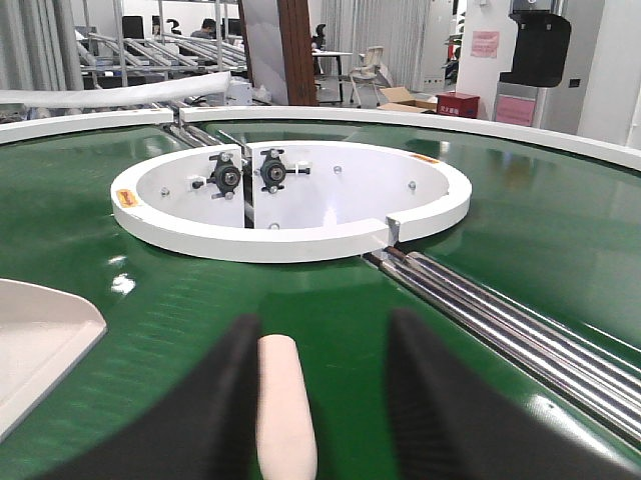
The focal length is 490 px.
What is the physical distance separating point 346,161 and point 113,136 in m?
0.653

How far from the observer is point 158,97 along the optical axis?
189.0 cm

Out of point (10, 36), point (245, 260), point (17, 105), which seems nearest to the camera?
point (245, 260)

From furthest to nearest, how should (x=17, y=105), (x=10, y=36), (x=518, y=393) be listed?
(x=10, y=36), (x=17, y=105), (x=518, y=393)

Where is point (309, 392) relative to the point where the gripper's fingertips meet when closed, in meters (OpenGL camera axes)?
(-0.011, -0.121, -0.319)

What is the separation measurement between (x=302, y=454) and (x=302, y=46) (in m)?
1.935

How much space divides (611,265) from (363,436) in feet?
1.614

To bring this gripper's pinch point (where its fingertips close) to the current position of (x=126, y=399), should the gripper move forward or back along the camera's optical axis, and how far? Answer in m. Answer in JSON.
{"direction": "forward", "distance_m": 0.305}

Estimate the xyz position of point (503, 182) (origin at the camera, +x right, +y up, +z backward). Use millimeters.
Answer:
(387, 86, -1067)

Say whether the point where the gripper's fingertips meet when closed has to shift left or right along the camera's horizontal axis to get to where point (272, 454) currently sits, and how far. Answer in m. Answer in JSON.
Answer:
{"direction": "left", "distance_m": 0.030}

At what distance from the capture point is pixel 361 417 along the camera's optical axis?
41.4cm

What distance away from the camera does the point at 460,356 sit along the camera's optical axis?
495 mm

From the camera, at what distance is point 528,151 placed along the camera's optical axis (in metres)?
1.337

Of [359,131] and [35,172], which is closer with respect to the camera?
[35,172]

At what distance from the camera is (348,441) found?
1.279ft

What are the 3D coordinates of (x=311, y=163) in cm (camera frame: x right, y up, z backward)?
(-2.5, 14.2, -118.2)

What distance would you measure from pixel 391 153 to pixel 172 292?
2.214 feet

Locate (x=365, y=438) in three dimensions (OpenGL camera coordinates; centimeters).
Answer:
(3.3, -17.1, -39.3)

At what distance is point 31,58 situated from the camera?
7.703 feet

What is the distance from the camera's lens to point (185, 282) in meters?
0.610

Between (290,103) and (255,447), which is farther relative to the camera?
(290,103)

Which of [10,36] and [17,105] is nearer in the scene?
[17,105]

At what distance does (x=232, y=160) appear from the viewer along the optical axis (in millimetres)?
1104

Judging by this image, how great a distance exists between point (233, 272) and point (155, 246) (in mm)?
141

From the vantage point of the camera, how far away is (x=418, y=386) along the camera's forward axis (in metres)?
0.088

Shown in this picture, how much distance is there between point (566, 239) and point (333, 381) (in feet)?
1.676

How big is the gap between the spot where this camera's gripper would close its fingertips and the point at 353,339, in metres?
0.406
